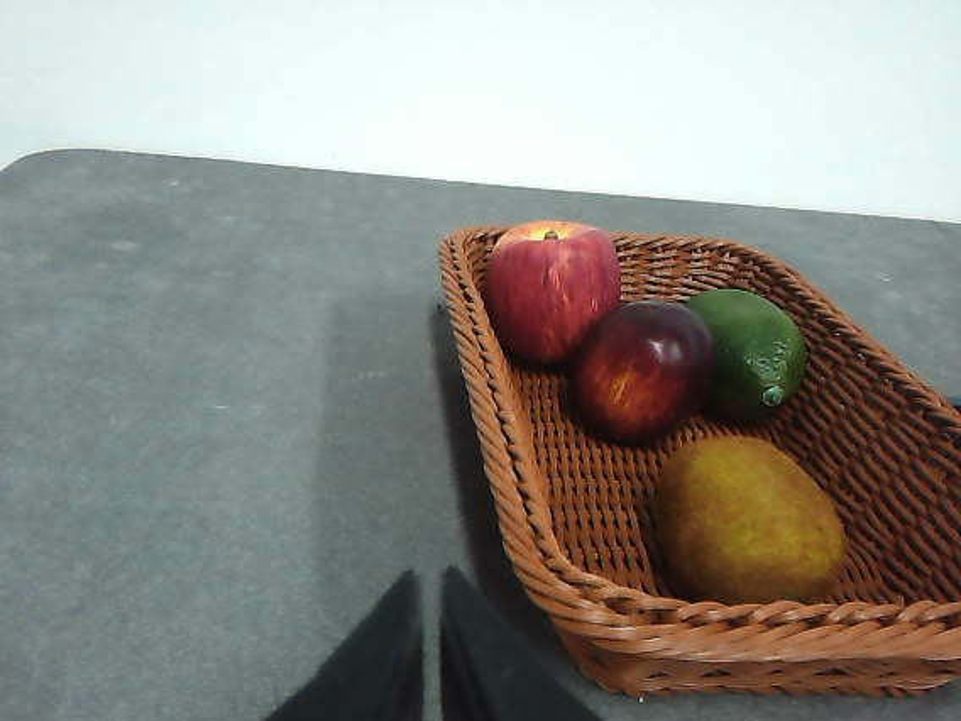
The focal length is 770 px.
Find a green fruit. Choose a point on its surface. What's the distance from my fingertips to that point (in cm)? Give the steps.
Where the fingertips would meet: at (438, 591), depth ≈ 12.3 cm
Green fruit: at (760, 346), depth ≈ 34.8 cm
Forward = object depth − fingertip depth = 34.8 − 12.3 = 22.5 cm
Right of the fingertips ≈ 14.7 cm
Down from the fingertips ≈ -5.7 cm
Total distance = √(forward² + right² + down²) = √(22.5² + 14.7² + (-5.7)²) = 27.5 cm
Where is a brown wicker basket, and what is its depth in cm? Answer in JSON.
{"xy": [865, 427], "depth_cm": 32.9}
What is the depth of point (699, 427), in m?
0.374
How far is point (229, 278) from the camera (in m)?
0.483
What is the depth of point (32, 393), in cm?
35.6
